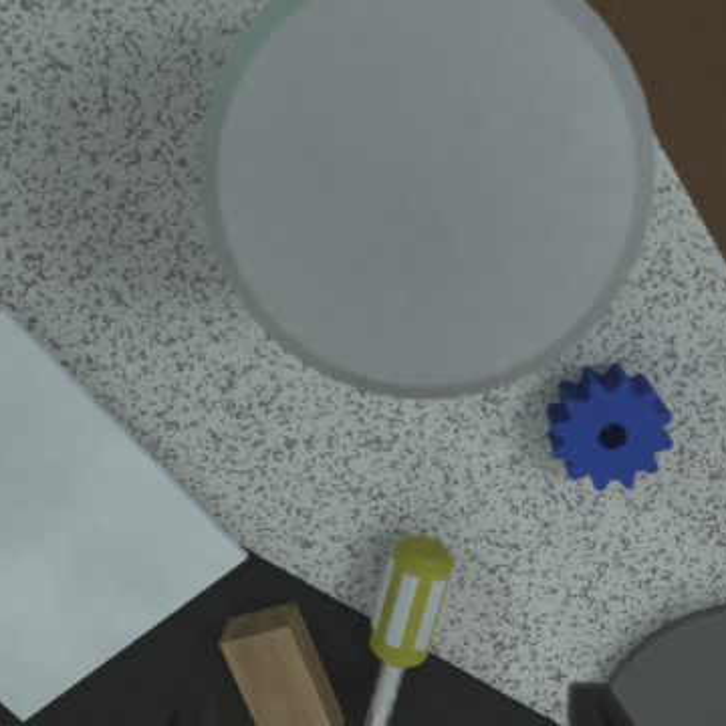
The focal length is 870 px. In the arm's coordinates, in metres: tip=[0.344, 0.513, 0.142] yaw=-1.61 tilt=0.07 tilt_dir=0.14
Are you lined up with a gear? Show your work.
Gear: at (614, 442)
Spot straight below the gripper: (415, 326)
Error right in the picture ~ 0.059 m
Error up in the picture ~ -0.034 m
Picture right, in the arm's axes = (cos(yaw), sin(yaw)) = (cos(-1.61), sin(-1.61)) = (-0.039, -0.999)
Picture up, in the arm's axes = (-sin(yaw), cos(yaw)) = (0.999, -0.039)
Move = error right * picture right + error up * picture up = 0.059 * (-0.039, -0.999) + (-0.034) * (0.999, -0.039) = (-0.036, -0.058) m
Goal = tip + move = (0.344, 0.513) + (-0.036, -0.058) = (0.308, 0.455) m
Length of the move = sqrt((-0.036)**2 + (-0.058)**2) = 0.068 m
Lined up (within 0.02 m)? 0.068 >= 0.02, so no
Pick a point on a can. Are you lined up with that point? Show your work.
Can: at (426, 186)
Spot straight below the gripper: (415, 326)
Error right in the picture ~ 0.005 m
Error up in the picture ~ 0.056 m
Picture right, in the arm's axes = (cos(yaw), sin(yaw)) = (cos(-1.61), sin(-1.61)) = (-0.039, -0.999)
Picture up, in the arm's axes = (-sin(yaw), cos(yaw)) = (0.999, -0.039)
Move = error right * picture right + error up * picture up = 0.005 * (-0.039, -0.999) + 0.056 * (0.999, -0.039) = (0.056, -0.007) m
Goal = tip + move = (0.344, 0.513) + (0.056, -0.007) = (0.400, 0.506) m
Length of the move = sqrt(0.056**2 + (-0.007)**2) = 0.056 m
Lined up (within 0.02 m)? 0.056 >= 0.02, so no
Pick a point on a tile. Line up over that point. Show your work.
Tile: at (13, 521)
Spot straight below the gripper: (415, 326)
Error right in the picture ~ -0.130 m
Error up in the picture ~ -0.063 m
Picture right, in the arm's axes = (cos(yaw), sin(yaw)) = (cos(-1.61), sin(-1.61)) = (-0.039, -0.999)
Picture up, in the arm's axes = (-sin(yaw), cos(yaw)) = (0.999, -0.039)
Move = error right * picture right + error up * picture up = -0.130 * (-0.039, -0.999) + (-0.063) * (0.999, -0.039) = (-0.058, 0.132) m
Goal = tip + move = (0.344, 0.513) + (-0.058, 0.132) = (0.286, 0.645) m
Length of the move = sqrt((-0.058)**2 + 0.132**2) = 0.144 m
Lined up before moving (within 0.02 m)? 0.144 >= 0.02, so no
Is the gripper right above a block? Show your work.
Block: at (279, 668)
Spot straight below the gripper: (415, 326)
Error right in the picture ~ -0.046 m
Error up in the picture ~ -0.111 m
Picture right, in the arm's axes = (cos(yaw), sin(yaw)) = (cos(-1.61), sin(-1.61)) = (-0.039, -0.999)
Picture up, in the arm's axes = (-sin(yaw), cos(yaw)) = (0.999, -0.039)
Move = error right * picture right + error up * picture up = -0.046 * (-0.039, -0.999) + (-0.111) * (0.999, -0.039) = (-0.109, 0.050) m
Goal = tip + move = (0.344, 0.513) + (-0.109, 0.050) = (0.235, 0.563) m
Length of the move = sqrt((-0.109)**2 + 0.050**2) = 0.120 m
Lined up (within 0.02 m)? 0.120 >= 0.02, so no
